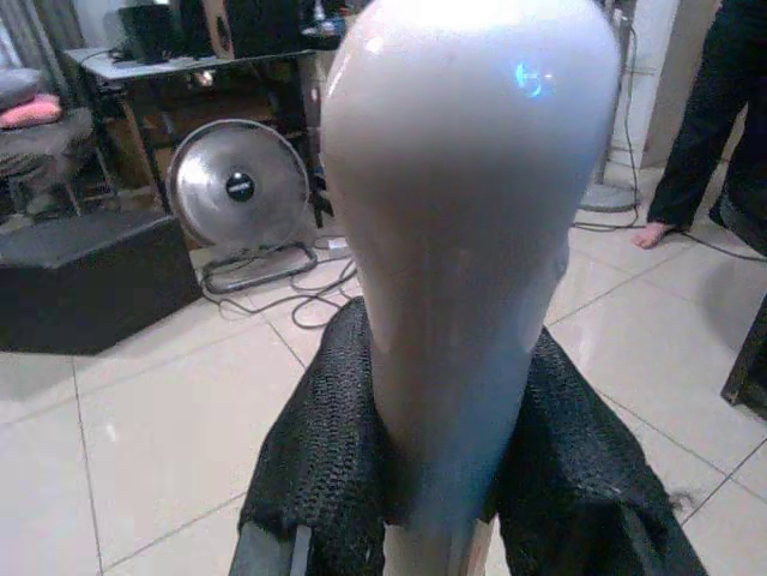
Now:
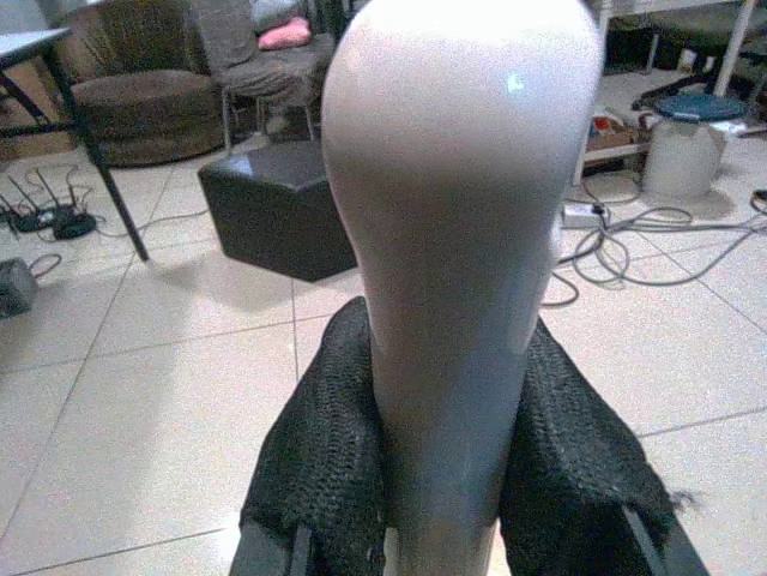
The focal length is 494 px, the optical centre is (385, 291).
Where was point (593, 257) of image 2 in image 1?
[353, 281]
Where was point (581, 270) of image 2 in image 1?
[346, 293]
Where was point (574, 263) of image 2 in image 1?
[340, 287]
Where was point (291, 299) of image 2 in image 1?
[73, 375]
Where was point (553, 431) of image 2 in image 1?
on the gripper
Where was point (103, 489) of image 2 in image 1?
out of view
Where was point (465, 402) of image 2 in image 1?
on the gripper
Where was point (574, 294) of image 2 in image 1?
hidden
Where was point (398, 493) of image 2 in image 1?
on the gripper
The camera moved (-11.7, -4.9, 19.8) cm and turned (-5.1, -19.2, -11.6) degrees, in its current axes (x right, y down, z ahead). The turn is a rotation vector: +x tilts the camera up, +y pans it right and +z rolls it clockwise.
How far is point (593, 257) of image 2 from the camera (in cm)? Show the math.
Match in image 1: (353, 281)
Lens distortion: small
Corrected for the turn = (353, 281) rotated by (5.1, 19.2, 11.6) degrees = (529, 246)
Parallax in x = 529 - 593 = -64 px
Pixels from centre = 529 - 385 = 144 px
Depth = (focal length × move right - pixels from centre × move ahead) / parallax = (494 × (-11.7) - 144 × 19.8) / (-64) = (-5779.8 - 2851.2) / (-64) = -8631 / (-64) = 134.9 cm
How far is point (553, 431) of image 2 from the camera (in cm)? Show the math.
Match in image 1: it moves with the camera, so can't triangulate
Estimated depth ≈ 6.1 cm
